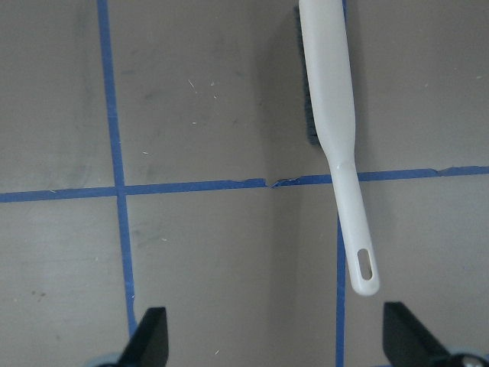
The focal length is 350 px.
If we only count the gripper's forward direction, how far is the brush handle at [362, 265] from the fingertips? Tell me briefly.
0.151 m from the fingertips.
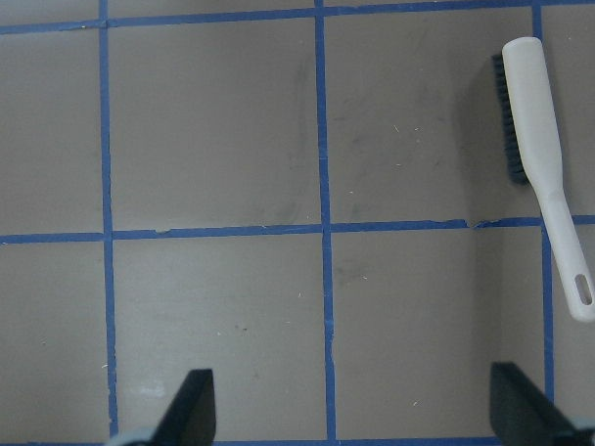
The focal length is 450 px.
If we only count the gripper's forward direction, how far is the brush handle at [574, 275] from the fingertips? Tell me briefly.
0.249 m from the fingertips.
